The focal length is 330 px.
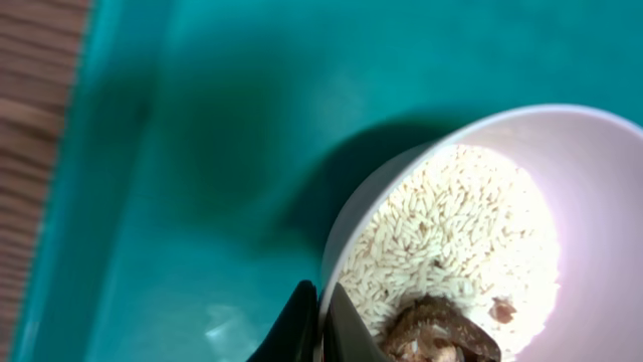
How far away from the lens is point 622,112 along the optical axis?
0.14 m

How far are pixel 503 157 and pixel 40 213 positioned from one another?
0.16m

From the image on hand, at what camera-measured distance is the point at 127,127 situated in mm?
104

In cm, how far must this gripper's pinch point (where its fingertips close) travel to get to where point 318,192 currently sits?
4.2

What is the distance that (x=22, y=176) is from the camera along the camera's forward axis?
10.8cm

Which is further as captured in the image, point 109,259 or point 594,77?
point 594,77

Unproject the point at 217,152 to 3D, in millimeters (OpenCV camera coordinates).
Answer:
(-36, -10, 116)

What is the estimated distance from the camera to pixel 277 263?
126mm

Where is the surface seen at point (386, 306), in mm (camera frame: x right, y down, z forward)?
(24, 44, 113)

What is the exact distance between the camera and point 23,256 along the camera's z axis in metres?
0.11

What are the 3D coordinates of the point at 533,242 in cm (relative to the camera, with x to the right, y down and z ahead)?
(7.8, 2.3, 11.8)

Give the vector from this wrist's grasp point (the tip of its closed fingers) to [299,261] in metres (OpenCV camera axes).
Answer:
(-0.007, -0.003, 0.032)

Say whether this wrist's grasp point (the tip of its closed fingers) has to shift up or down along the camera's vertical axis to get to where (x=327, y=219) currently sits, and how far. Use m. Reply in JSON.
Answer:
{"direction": "up", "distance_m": 0.019}

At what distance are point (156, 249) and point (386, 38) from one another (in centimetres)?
11.5

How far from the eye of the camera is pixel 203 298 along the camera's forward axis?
0.12 metres

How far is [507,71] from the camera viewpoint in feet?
0.42

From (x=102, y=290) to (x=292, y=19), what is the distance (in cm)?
11.6

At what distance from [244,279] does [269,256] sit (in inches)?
0.51

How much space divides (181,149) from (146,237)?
3.5cm

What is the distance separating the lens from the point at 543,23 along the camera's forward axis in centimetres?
12.8

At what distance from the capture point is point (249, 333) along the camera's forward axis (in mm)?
128

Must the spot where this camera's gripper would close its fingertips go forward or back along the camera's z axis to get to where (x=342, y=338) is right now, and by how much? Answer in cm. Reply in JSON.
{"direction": "back", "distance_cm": 3.3}

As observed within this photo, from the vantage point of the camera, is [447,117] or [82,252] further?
[447,117]

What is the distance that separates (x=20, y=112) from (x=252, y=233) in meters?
0.09
